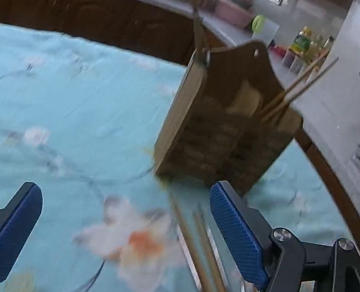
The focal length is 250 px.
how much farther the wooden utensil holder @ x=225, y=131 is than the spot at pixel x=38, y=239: 3.5 in
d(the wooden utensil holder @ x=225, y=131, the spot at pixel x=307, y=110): 20.0 in
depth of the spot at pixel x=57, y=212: 8.1 in
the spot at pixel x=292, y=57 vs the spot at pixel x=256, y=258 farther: The spot at pixel x=292, y=57
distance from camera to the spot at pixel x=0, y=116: 9.6 in
